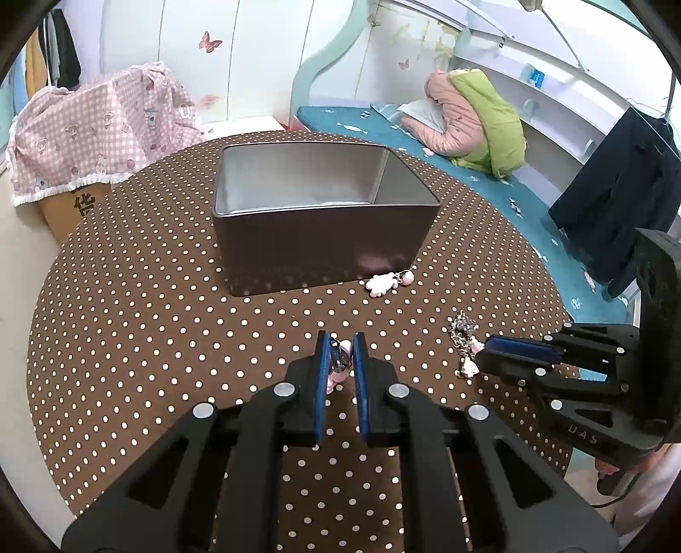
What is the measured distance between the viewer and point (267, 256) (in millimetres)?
147

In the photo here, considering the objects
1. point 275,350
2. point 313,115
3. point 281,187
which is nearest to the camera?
point 275,350

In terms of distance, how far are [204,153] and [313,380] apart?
336 millimetres

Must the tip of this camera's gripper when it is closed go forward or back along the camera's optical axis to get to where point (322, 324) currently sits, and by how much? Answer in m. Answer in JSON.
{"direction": "forward", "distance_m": 0.035}

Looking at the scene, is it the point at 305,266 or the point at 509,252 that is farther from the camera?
the point at 509,252

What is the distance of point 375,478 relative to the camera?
107mm

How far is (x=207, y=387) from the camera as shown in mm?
124

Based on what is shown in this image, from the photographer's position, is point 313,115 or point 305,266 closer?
point 305,266

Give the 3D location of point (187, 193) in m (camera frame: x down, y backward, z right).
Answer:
(-0.085, -0.230, -0.159)

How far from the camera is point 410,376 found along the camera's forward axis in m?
0.151

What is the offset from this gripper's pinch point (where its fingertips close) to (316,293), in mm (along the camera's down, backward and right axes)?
(-22, -50, -16)

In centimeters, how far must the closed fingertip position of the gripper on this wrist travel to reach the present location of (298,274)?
5.7

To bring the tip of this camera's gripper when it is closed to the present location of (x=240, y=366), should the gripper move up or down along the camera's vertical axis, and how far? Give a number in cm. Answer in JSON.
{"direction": "down", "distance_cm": 1.8}

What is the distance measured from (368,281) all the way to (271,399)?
0.128 meters

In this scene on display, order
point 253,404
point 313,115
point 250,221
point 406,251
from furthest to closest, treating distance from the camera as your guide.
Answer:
1. point 313,115
2. point 406,251
3. point 250,221
4. point 253,404

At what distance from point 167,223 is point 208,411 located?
0.660 feet

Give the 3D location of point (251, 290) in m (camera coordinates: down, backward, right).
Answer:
(0.011, -0.166, -0.058)

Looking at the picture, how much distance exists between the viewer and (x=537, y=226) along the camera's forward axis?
94.5 cm

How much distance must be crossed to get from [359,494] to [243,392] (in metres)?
0.086

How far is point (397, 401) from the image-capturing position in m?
0.072

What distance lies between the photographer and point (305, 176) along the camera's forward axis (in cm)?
21.2

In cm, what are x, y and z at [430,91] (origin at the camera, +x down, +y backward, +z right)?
(-104.1, -115.0, 51.4)

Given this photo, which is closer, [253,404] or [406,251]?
[253,404]

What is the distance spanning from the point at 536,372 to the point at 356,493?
0.120 metres

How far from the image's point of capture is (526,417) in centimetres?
13.6

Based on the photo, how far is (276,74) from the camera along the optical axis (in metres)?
1.104

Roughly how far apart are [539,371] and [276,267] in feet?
0.565
